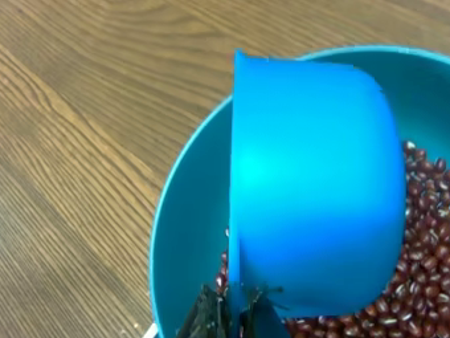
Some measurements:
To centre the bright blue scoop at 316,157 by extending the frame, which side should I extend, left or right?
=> Right
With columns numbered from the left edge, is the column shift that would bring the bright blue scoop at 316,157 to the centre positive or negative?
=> Negative
